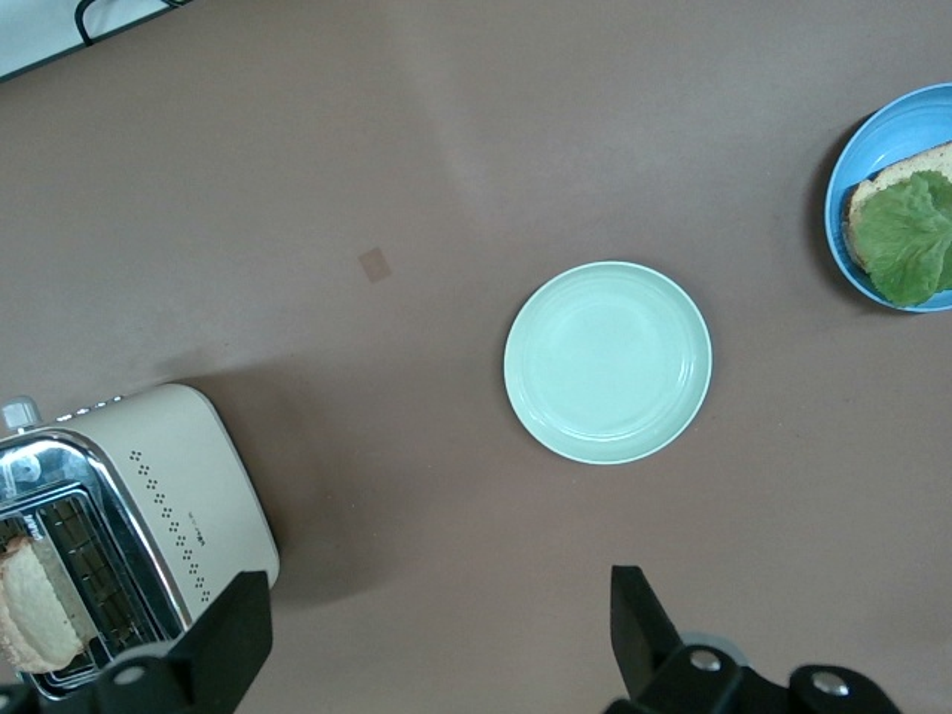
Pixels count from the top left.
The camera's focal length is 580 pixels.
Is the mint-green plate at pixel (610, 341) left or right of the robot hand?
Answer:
I'd say right.
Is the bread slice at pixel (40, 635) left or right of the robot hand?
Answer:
I'd say left.
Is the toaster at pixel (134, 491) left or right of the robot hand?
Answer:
I'd say left.
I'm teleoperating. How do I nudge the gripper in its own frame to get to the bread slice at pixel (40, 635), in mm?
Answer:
You'd move 313mm to the left, 160mm down and 243mm forward.
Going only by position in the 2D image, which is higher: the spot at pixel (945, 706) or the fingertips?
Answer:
The fingertips are higher in the 2D image.
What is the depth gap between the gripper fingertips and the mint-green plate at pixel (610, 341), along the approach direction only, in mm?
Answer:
Roughly 408mm ahead of the tips.
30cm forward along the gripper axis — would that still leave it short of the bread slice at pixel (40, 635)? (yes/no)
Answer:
no
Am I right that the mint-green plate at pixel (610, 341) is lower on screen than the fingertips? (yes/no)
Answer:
No.
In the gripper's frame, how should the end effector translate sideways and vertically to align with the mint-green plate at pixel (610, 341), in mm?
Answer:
You'd move 137mm to the right and 48mm up.
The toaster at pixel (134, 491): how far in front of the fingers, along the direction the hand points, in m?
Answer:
About 0.277m along the axis.
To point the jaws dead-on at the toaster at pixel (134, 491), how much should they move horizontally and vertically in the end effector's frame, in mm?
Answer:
Aligning the claw with the toaster at pixel (134, 491) in the end effector's frame takes 260mm to the left and 62mm down.
